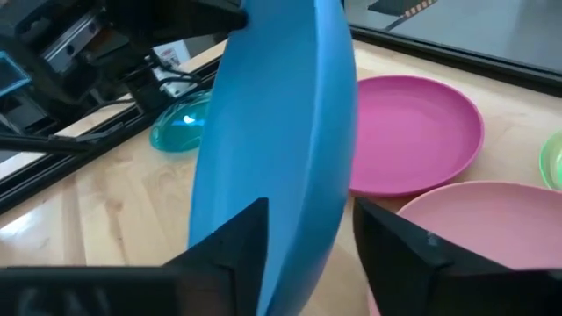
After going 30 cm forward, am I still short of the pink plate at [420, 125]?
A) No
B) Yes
A
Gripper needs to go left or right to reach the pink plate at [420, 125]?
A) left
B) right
B
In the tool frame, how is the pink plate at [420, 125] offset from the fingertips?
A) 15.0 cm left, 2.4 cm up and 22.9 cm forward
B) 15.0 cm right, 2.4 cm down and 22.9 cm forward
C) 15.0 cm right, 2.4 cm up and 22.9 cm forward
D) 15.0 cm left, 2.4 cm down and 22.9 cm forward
B
